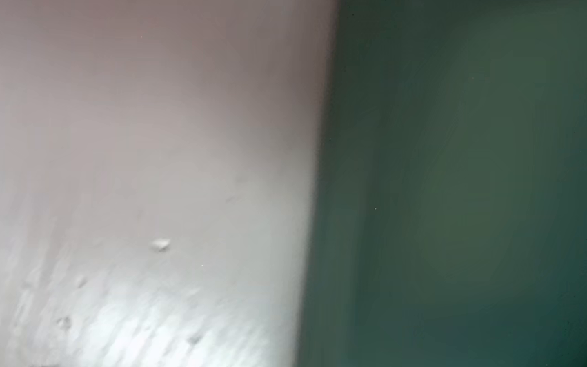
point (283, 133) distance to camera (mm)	115
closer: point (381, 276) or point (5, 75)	point (5, 75)
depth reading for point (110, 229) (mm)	107
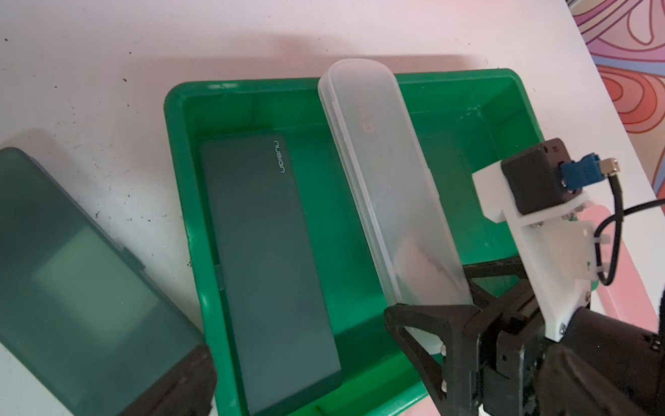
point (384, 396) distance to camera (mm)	247
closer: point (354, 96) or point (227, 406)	point (227, 406)
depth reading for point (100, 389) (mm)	234
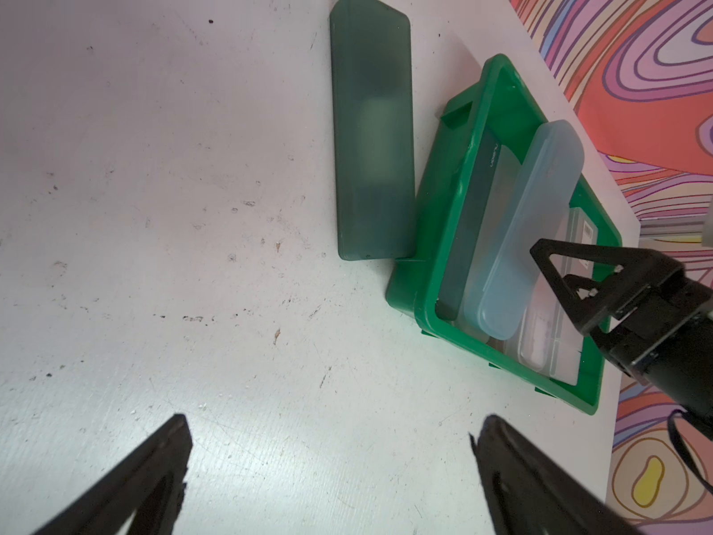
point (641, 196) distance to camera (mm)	708
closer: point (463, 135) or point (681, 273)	point (681, 273)
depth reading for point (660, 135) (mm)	568
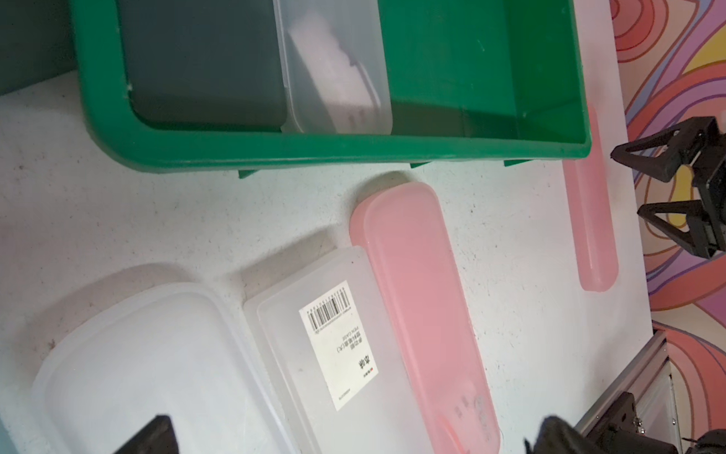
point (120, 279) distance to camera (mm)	157
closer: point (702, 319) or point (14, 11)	point (14, 11)
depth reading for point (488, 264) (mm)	332
